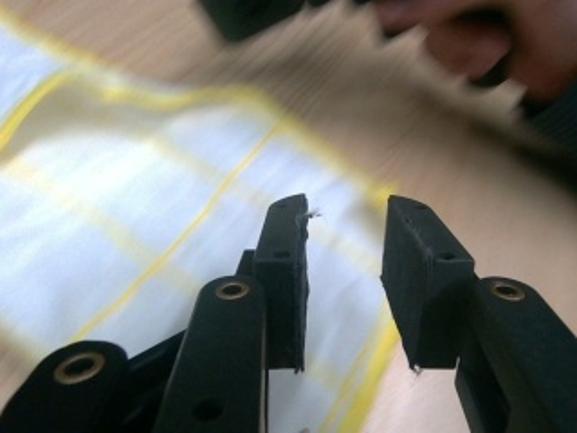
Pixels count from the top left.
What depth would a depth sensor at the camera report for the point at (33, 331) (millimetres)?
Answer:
Roughly 136 millimetres from the viewpoint.
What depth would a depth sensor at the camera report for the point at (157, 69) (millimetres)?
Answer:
Roughly 218 millimetres from the viewpoint.
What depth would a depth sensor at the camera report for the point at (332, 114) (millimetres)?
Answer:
Roughly 218 millimetres from the viewpoint.
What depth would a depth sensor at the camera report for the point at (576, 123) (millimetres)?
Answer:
Roughly 177 millimetres from the viewpoint.
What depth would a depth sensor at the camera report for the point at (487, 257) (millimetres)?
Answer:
Roughly 179 millimetres from the viewpoint.
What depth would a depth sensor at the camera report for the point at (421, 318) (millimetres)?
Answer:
Roughly 78 millimetres from the viewpoint.
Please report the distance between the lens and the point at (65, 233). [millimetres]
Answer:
157 millimetres.
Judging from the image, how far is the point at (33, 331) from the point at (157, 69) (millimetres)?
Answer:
Just about 146 millimetres.
